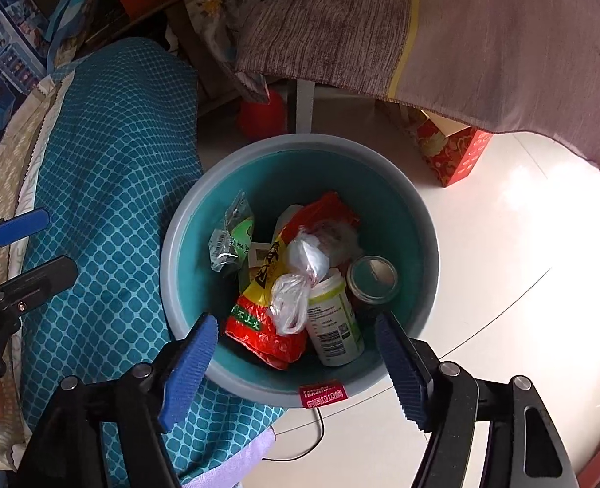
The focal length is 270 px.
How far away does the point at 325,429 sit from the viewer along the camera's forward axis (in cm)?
50.7

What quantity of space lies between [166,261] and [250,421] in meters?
0.161

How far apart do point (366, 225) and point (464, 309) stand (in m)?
0.457

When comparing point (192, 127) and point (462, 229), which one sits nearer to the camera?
point (192, 127)

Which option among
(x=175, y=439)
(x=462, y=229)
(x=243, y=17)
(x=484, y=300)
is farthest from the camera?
(x=462, y=229)

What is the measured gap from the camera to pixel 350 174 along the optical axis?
25.0cm

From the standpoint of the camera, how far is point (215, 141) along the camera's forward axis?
2.547 feet

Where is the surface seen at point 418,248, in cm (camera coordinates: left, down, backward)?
(-9.6, 0.4, -20.6)

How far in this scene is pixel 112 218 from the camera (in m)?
0.192

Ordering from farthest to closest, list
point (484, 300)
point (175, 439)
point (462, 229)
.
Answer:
point (462, 229), point (484, 300), point (175, 439)

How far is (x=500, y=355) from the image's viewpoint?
49.9 centimetres

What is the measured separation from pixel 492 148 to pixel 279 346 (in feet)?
2.915

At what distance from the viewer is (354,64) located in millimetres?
275

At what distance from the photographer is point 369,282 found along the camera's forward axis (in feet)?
0.828

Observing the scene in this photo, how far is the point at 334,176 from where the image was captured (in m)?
0.267

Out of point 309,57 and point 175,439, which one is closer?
point 175,439

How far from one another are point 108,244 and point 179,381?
6.66 inches

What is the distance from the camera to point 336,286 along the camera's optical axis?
0.240m

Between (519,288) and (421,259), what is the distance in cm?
60.5

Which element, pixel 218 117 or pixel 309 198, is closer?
pixel 309 198

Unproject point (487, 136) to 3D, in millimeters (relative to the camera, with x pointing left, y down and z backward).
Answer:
(-446, -255, -499)

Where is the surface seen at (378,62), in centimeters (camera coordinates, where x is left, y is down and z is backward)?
(-9.7, -22.4, -27.3)

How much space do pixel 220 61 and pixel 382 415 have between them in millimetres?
838
